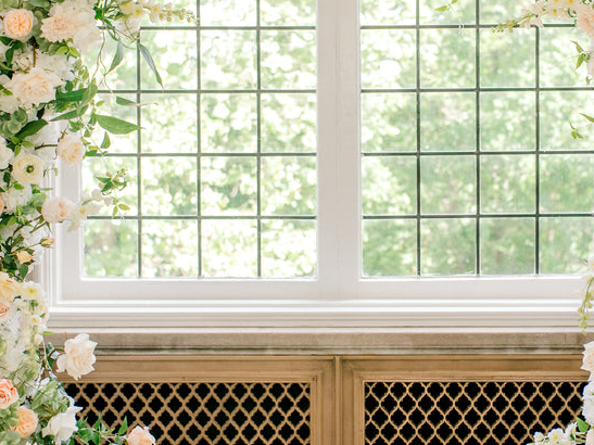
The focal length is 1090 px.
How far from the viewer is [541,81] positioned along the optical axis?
4420 millimetres

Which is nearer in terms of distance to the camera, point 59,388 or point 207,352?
point 59,388

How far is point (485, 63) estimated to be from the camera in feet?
14.5

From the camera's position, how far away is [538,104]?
14.5ft

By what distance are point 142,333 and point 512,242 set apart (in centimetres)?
153

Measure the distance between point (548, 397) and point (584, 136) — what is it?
1027 millimetres

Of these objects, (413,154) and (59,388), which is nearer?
(59,388)

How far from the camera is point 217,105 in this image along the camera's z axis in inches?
177

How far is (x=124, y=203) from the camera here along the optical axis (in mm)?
3440

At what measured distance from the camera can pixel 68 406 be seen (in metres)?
3.61

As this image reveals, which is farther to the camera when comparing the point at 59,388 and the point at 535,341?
the point at 535,341

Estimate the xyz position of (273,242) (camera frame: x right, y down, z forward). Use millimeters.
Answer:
(-95, 82, 4548)

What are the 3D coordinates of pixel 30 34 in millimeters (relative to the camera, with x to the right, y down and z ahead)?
(-770, -549, 3222)

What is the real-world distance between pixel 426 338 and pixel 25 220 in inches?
63.4

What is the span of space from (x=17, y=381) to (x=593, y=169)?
7.98 ft

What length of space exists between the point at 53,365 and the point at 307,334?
3.23 feet

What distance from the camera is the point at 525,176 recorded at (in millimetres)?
4453

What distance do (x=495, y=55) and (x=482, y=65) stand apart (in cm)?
7

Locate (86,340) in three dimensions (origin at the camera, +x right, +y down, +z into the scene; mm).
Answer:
(-629, 353, 3343)

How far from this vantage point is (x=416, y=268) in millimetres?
4513

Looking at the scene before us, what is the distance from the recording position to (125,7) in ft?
10.9
